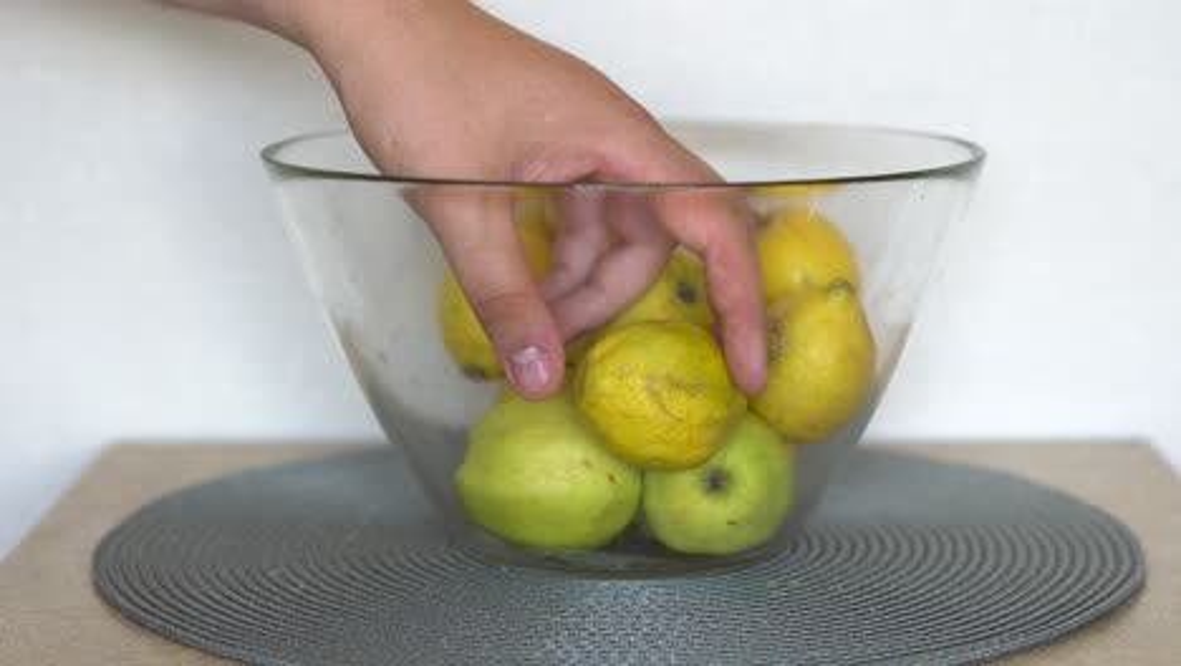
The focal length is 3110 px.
(1) How far away from the viewer does the glass bowl at 455,394 sit, in inches?
Solution: 42.6
(2) What is the true 3D distance from the glass bowl at 455,394 to the surface at 1101,311, in inches?
Solution: 13.0
(3) How far into the scene is the surface at 680,546, counting from the camera, in inches?
Solution: 42.3
(4) Looking at this photo, what's the depth of the surface at 1101,311, in inches?
Solution: 50.6
